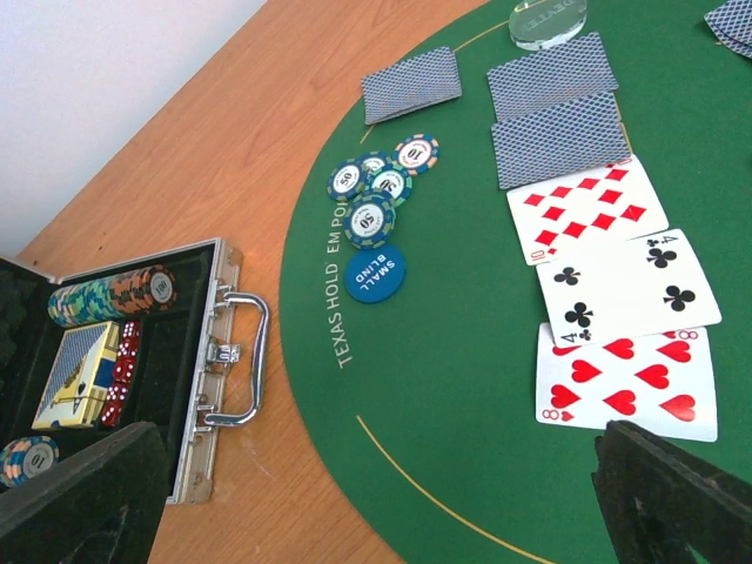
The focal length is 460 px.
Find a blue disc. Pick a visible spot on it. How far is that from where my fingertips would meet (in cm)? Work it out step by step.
Where the fingertips would meet: pixel (378, 451), depth ~ 9.5 cm
Blue disc: pixel (374, 273), depth ~ 34.2 cm
Ahead = object depth - fingertip depth = 34.2 - 9.5 = 24.7 cm
Right of the fingertips ~ 0.0 cm
Down from the fingertips ~ -4.3 cm
Straight-line distance = sqrt(ahead**2 + right**2 + down**2) = sqrt(24.7**2 + 0.0**2 + (-4.3)**2) = 25.1 cm
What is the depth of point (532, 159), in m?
0.329
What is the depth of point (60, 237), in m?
0.554
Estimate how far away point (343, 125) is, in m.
0.427
